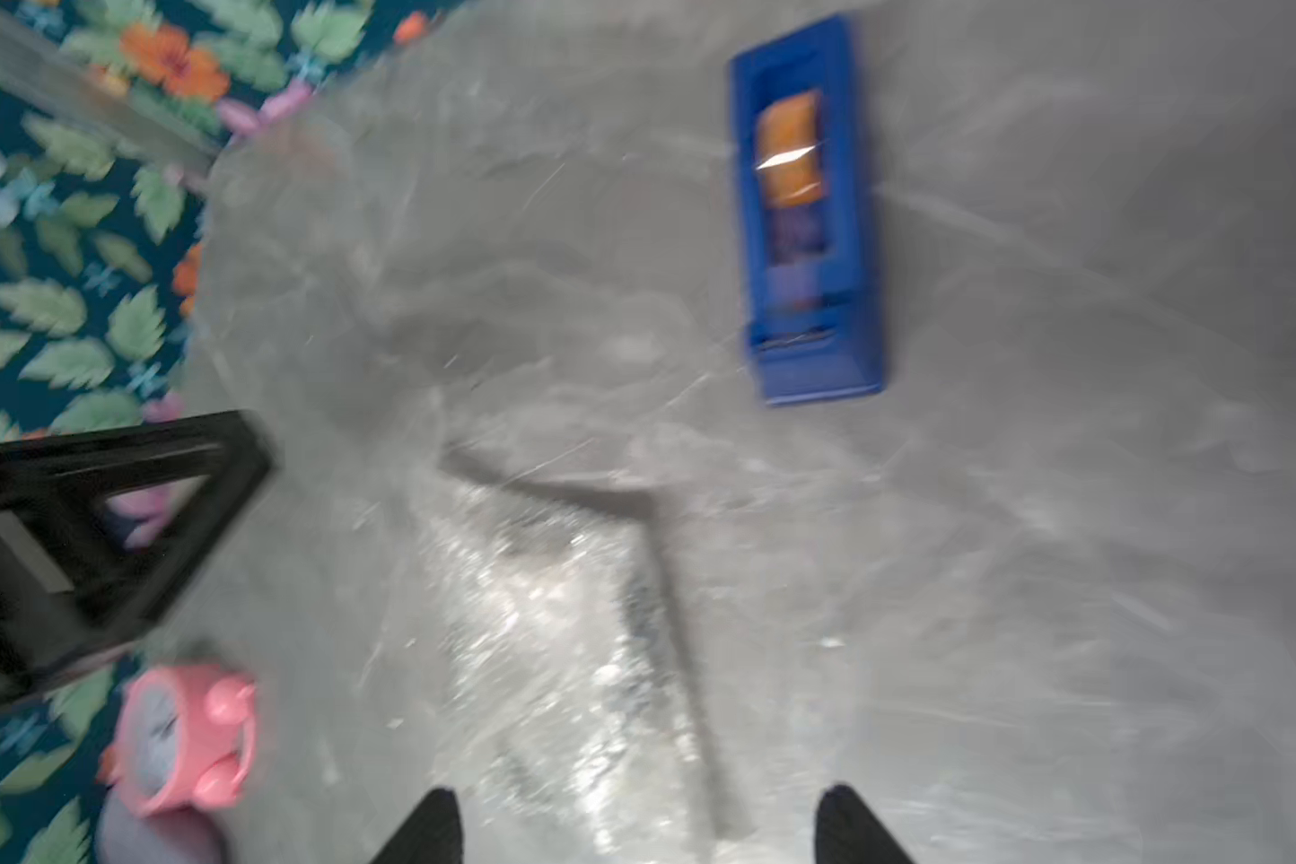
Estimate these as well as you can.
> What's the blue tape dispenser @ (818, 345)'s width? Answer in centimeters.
About 5.3cm
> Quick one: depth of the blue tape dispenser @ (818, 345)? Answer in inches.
About 10.3in
